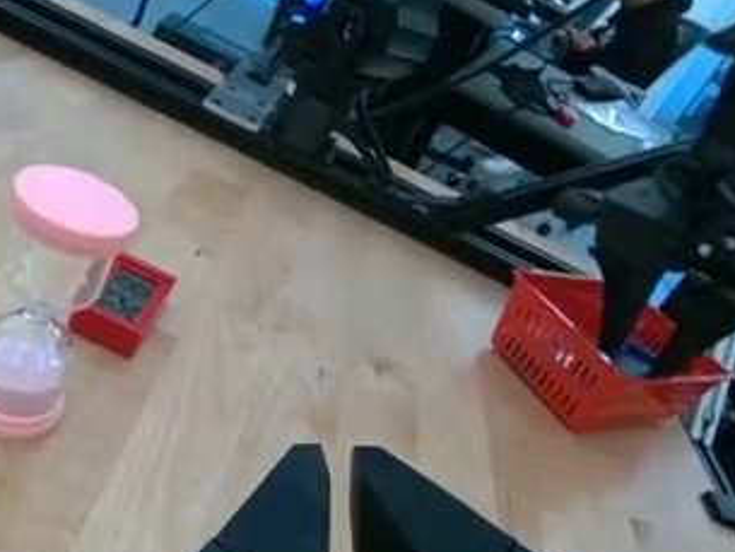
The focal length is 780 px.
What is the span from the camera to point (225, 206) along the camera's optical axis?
21.61 inches

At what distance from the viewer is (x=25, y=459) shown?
28.0cm

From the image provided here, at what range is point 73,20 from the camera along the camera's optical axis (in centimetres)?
65.6

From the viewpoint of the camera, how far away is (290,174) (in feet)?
2.141

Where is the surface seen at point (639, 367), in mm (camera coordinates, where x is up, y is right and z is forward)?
(-65, 187, 570)

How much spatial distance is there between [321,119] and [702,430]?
384 millimetres

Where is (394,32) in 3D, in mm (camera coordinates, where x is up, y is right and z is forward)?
(179, 17, 598)

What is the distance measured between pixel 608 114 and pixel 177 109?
2.654ft

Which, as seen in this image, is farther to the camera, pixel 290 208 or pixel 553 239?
pixel 553 239

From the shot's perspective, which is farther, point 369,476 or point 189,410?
point 189,410

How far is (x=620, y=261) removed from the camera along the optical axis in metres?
0.486

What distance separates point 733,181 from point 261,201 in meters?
0.305

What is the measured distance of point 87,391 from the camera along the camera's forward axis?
32.8cm

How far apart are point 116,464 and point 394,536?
0.818 feet

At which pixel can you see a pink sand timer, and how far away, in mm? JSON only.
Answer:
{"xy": [46, 300], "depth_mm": 264}

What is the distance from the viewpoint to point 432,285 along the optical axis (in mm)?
611

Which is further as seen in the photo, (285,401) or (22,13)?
(22,13)

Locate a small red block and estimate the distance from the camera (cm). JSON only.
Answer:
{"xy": [124, 300], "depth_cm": 37.4}

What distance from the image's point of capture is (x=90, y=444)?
0.993 ft
